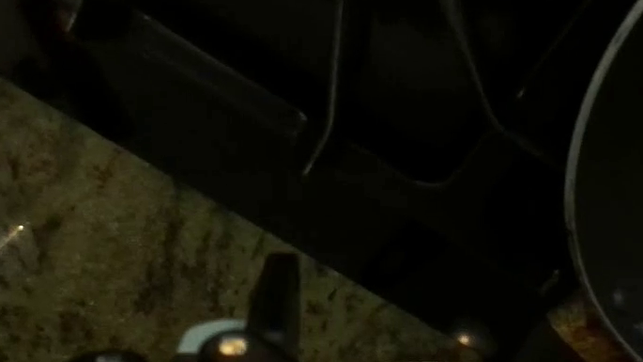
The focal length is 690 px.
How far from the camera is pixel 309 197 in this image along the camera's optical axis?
33.4 cm

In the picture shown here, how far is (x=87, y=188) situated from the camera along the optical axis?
36.0 cm

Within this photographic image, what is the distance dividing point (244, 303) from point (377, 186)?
12.4cm

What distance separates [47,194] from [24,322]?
3.55 inches

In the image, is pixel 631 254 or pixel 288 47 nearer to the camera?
pixel 631 254

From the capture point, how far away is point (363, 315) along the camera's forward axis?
36.5 cm

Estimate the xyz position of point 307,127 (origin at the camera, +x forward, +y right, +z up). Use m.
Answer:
(0.285, -0.006, 0.022)

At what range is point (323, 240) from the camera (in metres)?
0.342

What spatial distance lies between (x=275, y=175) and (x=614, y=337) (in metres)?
0.170

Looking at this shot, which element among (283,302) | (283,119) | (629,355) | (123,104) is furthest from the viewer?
(123,104)

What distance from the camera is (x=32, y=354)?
41.4cm

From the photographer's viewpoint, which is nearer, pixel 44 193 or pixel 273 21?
pixel 273 21

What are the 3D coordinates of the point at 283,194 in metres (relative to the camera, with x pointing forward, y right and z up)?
(0.335, -0.018, -0.007)

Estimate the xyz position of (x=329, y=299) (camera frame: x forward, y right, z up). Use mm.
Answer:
(364, 5, -63)

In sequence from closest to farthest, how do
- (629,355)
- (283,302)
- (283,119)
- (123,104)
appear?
(283,302) < (629,355) < (283,119) < (123,104)

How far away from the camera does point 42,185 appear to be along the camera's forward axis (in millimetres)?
363

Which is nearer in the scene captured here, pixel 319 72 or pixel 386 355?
pixel 319 72

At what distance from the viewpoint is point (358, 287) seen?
35.8 centimetres

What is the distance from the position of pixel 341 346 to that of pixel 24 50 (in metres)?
0.216

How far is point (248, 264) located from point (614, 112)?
209 mm

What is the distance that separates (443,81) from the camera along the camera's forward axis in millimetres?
300

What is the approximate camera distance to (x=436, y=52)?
0.294 m

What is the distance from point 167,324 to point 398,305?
13.3 cm
